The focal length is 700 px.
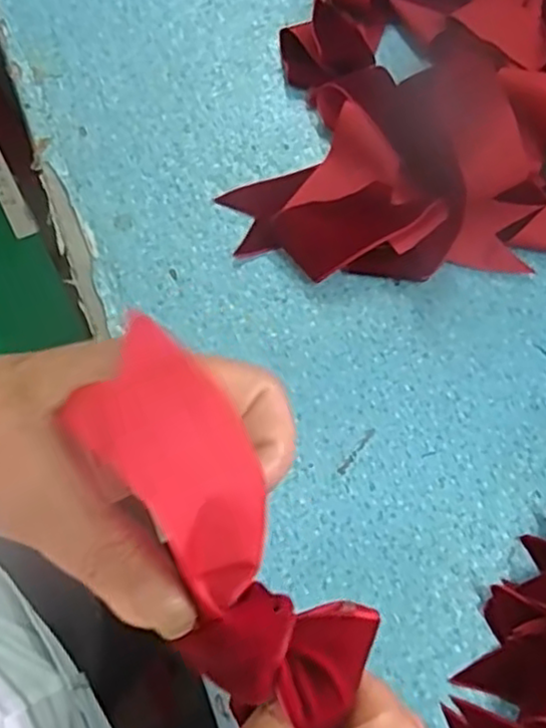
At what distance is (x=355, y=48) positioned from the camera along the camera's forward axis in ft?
1.22

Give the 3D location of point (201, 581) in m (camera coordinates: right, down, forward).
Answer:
(-0.018, 0.057, 0.191)

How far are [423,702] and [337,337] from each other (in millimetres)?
159

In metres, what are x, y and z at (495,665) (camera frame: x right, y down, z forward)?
(0.091, 0.120, 0.281)

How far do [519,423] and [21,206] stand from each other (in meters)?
0.41

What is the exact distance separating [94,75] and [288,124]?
0.365ft

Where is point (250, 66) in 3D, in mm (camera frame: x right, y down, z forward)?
(-11, -170, 389)

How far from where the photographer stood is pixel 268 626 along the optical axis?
0.650 feet

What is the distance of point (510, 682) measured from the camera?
0.28 meters

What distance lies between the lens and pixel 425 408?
0.32m

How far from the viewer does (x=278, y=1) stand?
40.8 cm

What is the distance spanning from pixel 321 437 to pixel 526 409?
0.319 ft

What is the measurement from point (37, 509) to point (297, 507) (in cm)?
14.1

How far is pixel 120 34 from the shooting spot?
398 mm

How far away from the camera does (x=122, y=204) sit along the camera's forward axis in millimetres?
360

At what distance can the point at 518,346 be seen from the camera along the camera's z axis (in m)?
0.33

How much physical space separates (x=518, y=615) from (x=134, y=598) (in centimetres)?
16.7

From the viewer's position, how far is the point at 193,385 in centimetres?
19.4
